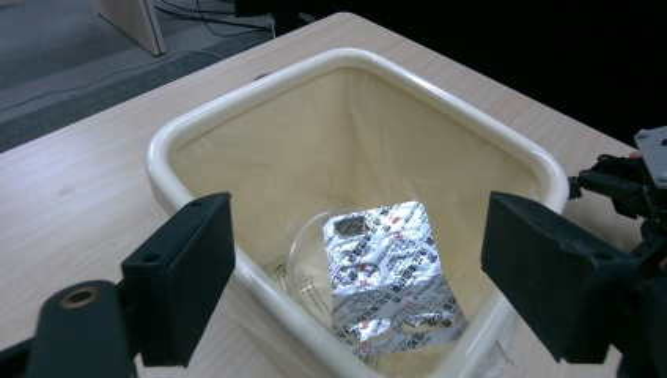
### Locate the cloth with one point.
Not in the image

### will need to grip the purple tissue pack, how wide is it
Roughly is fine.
Not visible

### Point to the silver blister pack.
(389, 273)

